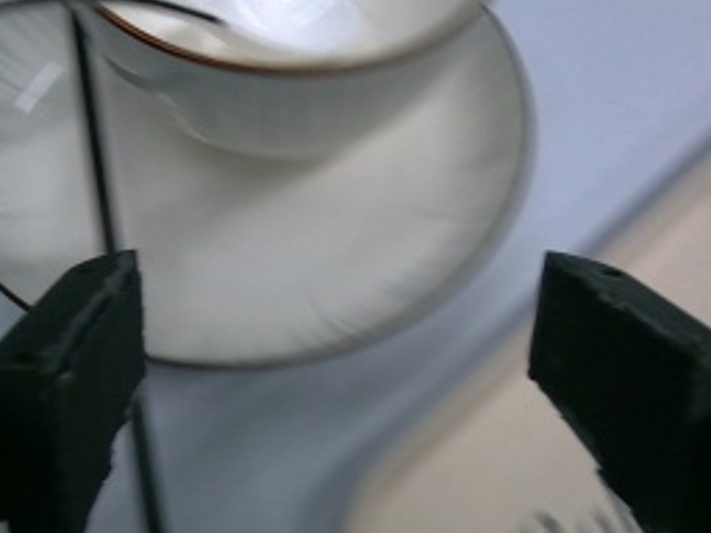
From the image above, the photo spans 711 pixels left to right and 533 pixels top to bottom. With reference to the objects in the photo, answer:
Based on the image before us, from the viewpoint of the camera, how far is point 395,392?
17.8 cm

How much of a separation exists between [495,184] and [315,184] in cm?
5.6

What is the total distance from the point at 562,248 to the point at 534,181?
0.092ft

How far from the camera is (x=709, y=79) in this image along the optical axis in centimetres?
25.4

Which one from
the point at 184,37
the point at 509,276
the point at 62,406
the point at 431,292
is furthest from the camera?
the point at 509,276

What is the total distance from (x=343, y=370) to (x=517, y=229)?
0.079 metres

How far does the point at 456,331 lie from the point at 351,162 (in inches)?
2.52

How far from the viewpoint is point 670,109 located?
24.4 centimetres

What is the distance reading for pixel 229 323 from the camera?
165 mm

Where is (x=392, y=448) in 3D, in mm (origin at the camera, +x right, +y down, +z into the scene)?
(10, 50, 169)

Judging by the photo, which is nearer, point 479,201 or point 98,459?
point 98,459

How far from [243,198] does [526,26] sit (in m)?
0.147

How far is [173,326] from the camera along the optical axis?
16.1 centimetres

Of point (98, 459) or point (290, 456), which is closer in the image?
point (98, 459)

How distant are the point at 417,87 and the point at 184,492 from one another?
4.83 inches

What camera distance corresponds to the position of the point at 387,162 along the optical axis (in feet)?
0.662

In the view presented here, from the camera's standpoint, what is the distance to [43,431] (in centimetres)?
6.3

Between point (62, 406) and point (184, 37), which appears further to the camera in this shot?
point (184, 37)

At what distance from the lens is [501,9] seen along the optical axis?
0.847ft

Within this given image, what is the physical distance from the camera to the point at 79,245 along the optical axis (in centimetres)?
17.4

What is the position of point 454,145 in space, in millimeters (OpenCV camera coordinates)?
(32, -40, 201)

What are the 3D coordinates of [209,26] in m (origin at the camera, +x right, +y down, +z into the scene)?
(-0.038, -0.063, 0.154)

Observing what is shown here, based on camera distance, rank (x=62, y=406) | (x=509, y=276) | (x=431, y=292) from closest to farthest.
(x=62, y=406)
(x=431, y=292)
(x=509, y=276)
